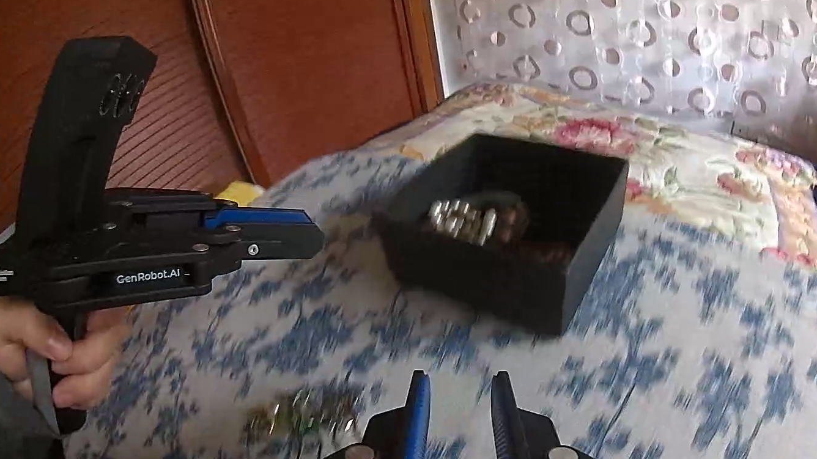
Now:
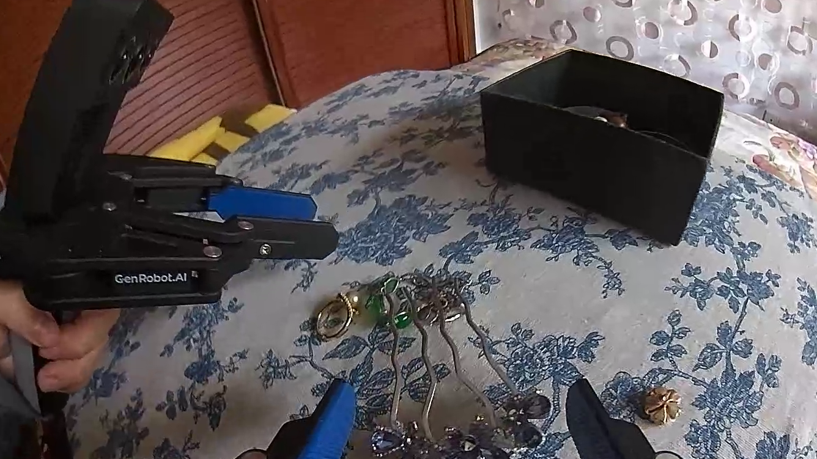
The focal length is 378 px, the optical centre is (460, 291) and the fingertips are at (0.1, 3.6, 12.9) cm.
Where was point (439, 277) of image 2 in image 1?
[340, 389]
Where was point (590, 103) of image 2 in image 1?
[498, 186]
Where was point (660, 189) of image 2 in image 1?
[528, 295]
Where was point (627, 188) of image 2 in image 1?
[503, 293]
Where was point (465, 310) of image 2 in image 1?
[356, 420]
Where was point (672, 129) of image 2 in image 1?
[577, 204]
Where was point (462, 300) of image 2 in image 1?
[355, 410]
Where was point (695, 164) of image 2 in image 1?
[552, 275]
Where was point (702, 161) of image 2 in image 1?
[562, 268]
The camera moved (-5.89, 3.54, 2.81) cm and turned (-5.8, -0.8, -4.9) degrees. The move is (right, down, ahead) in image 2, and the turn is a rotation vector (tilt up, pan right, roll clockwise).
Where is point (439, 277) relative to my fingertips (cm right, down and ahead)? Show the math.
In image 1: (340, 389)
Lens distortion: too large to triangulate
Depth ≈ 18.0 cm
Right of the camera = (x − centre x) × depth / focal length = (439 − 460) × 18.0 / 378 = -1.0 cm
Down from the camera = (y − centre y) × depth / focal length = (277 − 291) × 18.0 / 378 = -0.7 cm
From the fingertips = (right, down, depth) − fingertips = (-1.0, -0.7, 18.0) − (0.1, 3.6, 12.9) = (-1.1, -4.3, 5.1) cm
Is that point where the fingertips would close? no
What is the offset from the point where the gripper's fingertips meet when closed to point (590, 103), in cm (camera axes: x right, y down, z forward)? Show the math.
In image 1: (498, 186)
Lens distortion: too large to triangulate
Depth ≈ 25.8 cm
Right of the camera ≈ 10.2 cm
Down from the camera ≈ -14.8 cm
From the fingertips = (right, down, depth) − fingertips = (10.2, -14.8, 25.8) − (0.1, 3.6, 12.9) = (10.1, -18.4, 12.9) cm
Is that point where the fingertips would close? no
